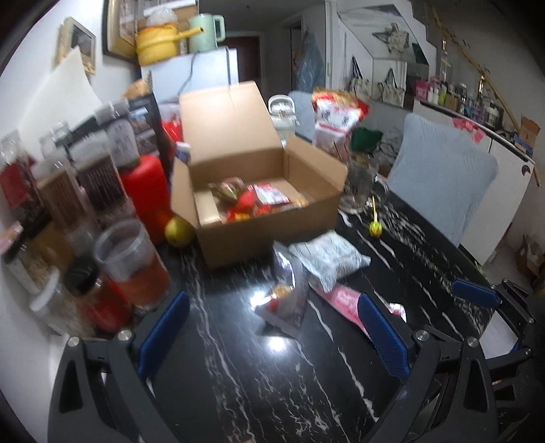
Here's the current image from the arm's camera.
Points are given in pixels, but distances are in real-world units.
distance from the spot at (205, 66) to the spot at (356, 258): 1113 millimeters
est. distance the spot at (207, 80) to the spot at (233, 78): 144 millimeters
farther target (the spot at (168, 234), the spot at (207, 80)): The spot at (207, 80)
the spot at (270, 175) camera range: 525 millimeters
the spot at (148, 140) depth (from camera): 358 millimeters
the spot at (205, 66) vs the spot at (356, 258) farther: The spot at (205, 66)
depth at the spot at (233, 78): 896 millimeters
